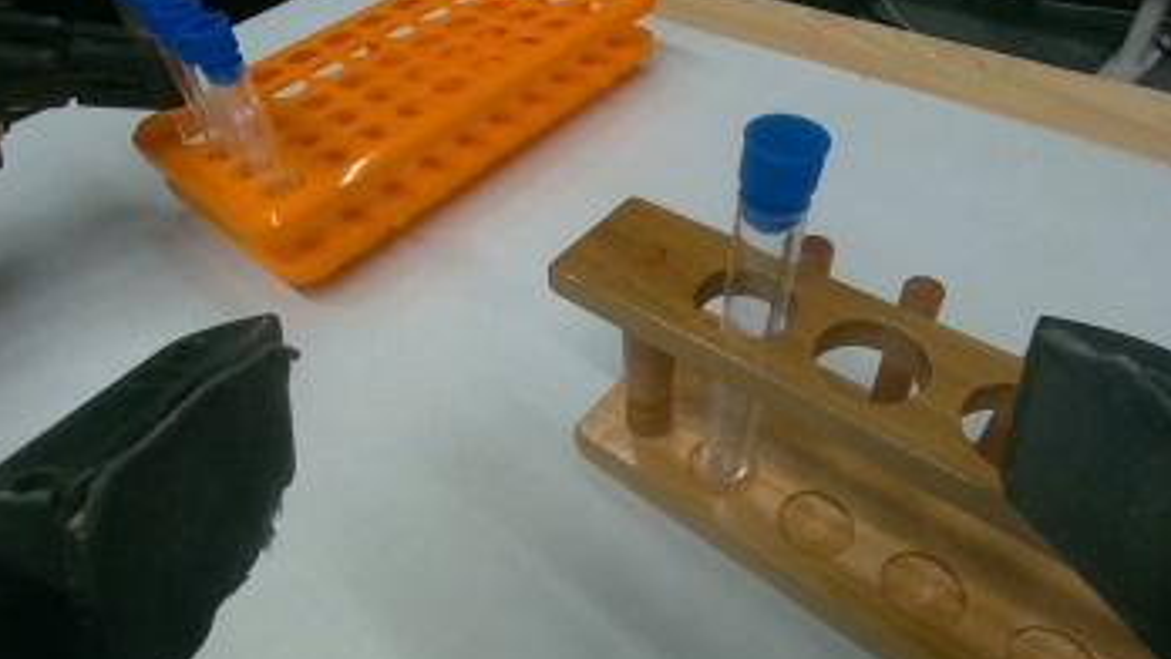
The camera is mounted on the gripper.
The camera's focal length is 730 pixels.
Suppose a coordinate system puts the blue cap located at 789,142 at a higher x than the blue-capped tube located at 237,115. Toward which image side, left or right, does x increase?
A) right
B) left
A)
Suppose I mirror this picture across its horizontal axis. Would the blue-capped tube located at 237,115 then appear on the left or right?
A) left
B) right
A)
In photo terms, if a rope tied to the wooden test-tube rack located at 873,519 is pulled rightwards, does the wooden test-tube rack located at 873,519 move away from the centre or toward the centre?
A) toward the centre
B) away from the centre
B)
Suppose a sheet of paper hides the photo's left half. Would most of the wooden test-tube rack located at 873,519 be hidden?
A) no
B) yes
A)
